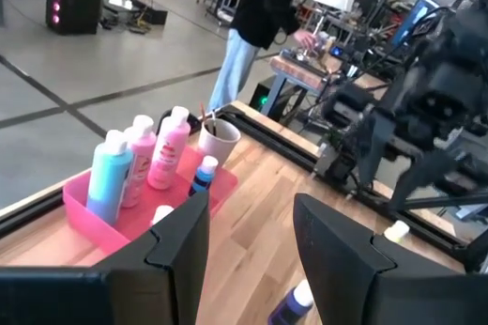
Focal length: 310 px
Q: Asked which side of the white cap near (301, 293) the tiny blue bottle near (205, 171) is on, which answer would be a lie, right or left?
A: right
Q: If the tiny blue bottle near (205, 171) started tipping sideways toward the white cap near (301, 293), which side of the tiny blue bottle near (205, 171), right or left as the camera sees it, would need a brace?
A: right
